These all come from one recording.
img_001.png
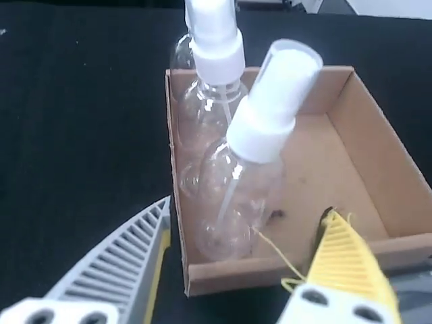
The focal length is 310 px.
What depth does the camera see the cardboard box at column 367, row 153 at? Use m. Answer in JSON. {"result_m": 0.242}
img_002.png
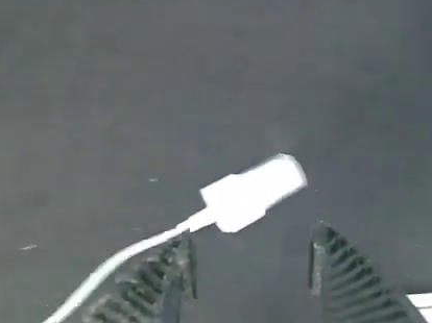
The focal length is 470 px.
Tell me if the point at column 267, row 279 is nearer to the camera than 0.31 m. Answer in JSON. {"result": true}
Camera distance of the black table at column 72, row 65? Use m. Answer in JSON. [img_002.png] {"result_m": 0.206}
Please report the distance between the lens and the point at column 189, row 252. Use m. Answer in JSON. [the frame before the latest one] {"result_m": 0.204}
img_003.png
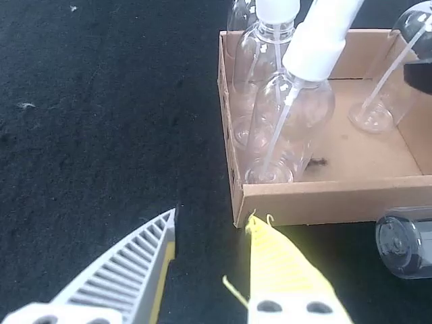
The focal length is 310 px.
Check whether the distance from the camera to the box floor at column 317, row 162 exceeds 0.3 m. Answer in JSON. {"result": false}
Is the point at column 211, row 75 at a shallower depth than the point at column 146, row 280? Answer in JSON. {"result": false}
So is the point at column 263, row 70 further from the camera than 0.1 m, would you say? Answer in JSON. {"result": true}
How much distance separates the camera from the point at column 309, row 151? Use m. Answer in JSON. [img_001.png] {"result_m": 0.265}
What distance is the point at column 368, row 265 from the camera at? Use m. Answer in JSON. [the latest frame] {"result_m": 0.203}
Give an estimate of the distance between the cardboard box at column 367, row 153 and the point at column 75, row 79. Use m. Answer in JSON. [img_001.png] {"result_m": 0.271}
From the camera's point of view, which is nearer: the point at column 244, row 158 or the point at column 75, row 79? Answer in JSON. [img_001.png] {"result": "point at column 244, row 158"}
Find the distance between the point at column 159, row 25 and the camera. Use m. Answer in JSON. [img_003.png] {"result_m": 0.343}
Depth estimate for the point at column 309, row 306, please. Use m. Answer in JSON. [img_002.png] {"result_m": 0.243}
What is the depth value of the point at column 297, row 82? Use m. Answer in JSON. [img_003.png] {"result_m": 0.137}
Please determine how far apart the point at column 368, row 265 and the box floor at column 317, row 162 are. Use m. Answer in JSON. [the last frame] {"result_m": 0.081}
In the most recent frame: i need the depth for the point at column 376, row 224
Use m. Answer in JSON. {"result_m": 0.210}
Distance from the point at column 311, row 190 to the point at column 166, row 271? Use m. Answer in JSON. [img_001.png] {"result_m": 0.127}
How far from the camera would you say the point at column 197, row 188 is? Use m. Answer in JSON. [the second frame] {"result_m": 0.223}
